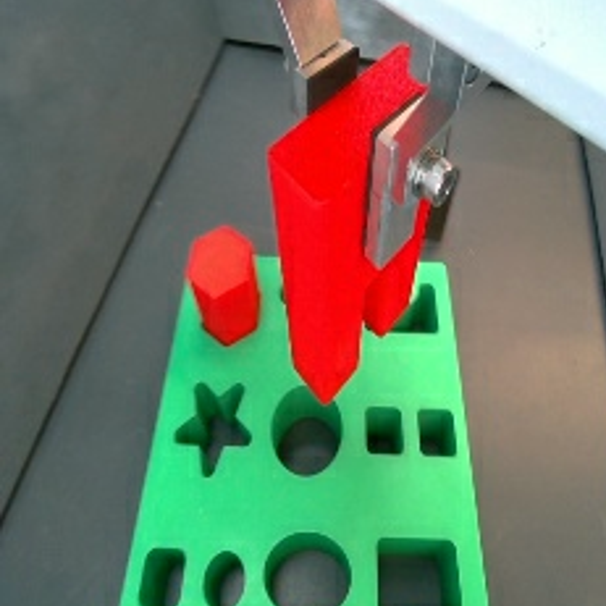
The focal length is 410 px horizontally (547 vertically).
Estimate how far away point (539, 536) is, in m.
0.316
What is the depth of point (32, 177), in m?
0.375
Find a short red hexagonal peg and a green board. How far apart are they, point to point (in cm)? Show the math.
Short red hexagonal peg: pixel (221, 268), depth ≈ 30.0 cm
Green board: pixel (263, 502), depth ≈ 27.9 cm
Difference across the image ≈ 12.5 cm
Depth difference = 30.0 − 27.9 = 2.1 cm
Distance = √(difference across the image² + depth difference²) = √(12.5² + 2.1²) = 12.7 cm
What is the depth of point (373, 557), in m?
0.265
